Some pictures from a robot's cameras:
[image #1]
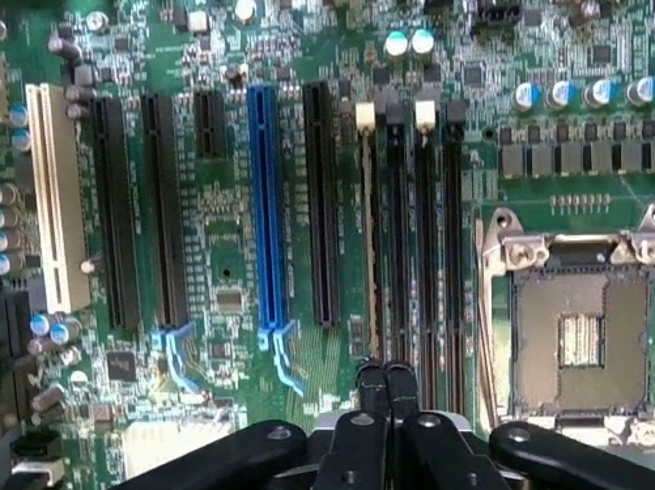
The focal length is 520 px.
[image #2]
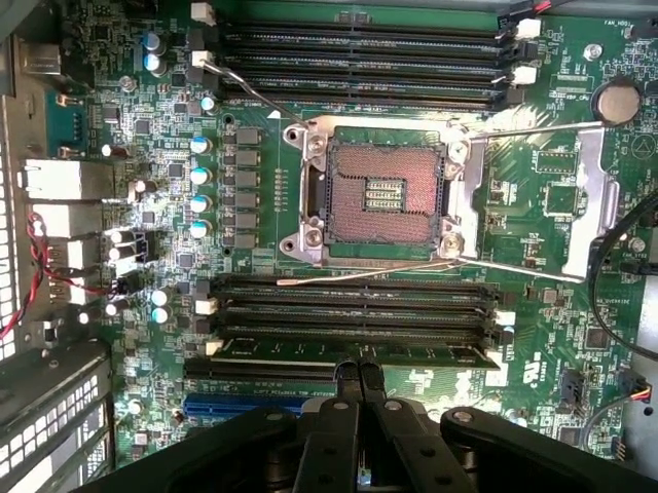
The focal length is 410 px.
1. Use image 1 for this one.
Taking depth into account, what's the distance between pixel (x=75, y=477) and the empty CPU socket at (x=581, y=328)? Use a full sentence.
The straight-line distance between pixel (x=75, y=477) and the empty CPU socket at (x=581, y=328) is 217 mm.
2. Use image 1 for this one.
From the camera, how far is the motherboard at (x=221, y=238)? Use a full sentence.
The camera's distance to the motherboard at (x=221, y=238) comes out to 203 mm.
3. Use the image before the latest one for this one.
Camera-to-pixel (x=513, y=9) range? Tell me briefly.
The distance between the lens and pixel (x=513, y=9) is 173 mm.
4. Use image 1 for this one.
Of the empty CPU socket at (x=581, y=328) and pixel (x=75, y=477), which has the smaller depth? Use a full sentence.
Between the empty CPU socket at (x=581, y=328) and pixel (x=75, y=477), the one more in the foreground is the empty CPU socket at (x=581, y=328).
